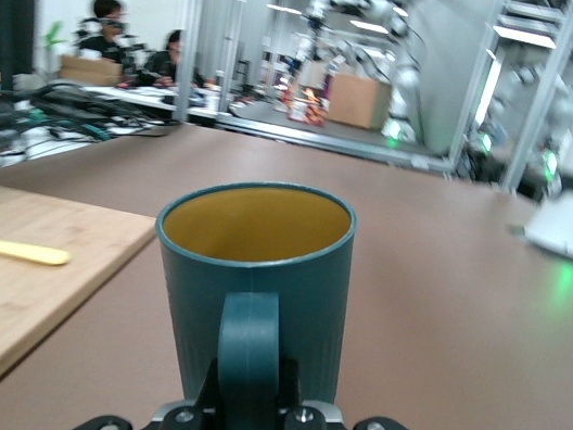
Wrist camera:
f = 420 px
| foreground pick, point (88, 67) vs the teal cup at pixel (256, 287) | The teal cup at pixel (256, 287) |
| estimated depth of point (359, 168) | 128.2 cm |
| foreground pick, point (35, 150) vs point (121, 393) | Point (121, 393) |
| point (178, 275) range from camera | 13.9 cm |
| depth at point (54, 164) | 70.1 cm |
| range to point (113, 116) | 119.4 cm |
